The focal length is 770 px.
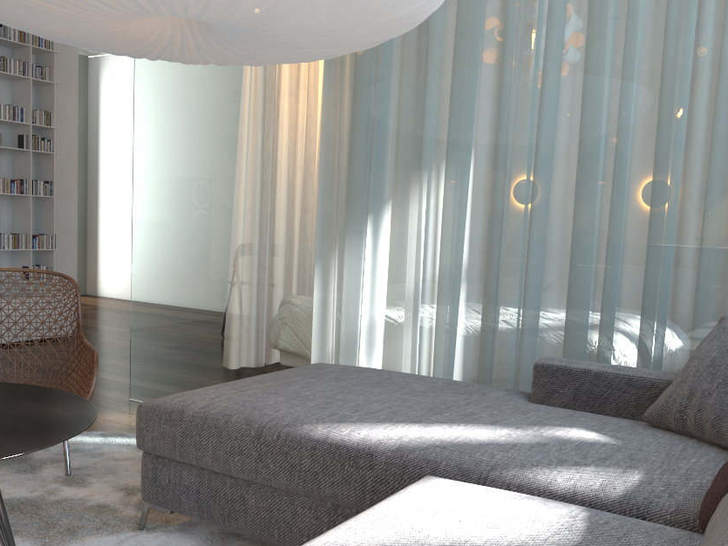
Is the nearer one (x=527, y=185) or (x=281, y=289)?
(x=527, y=185)

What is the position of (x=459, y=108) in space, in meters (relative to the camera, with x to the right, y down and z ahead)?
(0.36, -0.62, 2.95)

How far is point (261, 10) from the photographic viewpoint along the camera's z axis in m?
1.85

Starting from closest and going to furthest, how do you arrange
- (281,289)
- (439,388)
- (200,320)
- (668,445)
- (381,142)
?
(668,445)
(439,388)
(381,142)
(281,289)
(200,320)

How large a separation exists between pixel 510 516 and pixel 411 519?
0.60 feet

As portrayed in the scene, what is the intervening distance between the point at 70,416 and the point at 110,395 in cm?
233

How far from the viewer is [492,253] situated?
9.51 ft

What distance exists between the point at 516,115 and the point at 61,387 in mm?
2115

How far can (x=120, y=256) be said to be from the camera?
28.7ft

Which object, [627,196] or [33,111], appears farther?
[33,111]

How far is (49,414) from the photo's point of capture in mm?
1823

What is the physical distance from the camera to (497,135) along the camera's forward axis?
9.44ft

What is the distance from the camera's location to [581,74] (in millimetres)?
2714

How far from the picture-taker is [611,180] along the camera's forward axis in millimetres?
2669

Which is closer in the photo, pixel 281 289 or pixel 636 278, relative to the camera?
pixel 636 278

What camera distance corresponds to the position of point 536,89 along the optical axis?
280 centimetres

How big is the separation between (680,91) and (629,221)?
1.45ft

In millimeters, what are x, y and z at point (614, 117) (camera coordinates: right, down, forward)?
(844, -523, 2661)

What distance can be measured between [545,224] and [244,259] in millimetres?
1408

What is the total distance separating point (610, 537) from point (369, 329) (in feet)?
6.29

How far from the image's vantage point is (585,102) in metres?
2.71

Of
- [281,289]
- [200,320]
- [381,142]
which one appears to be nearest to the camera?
[381,142]

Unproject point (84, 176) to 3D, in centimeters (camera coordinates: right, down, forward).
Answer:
(-327, -113, 896)
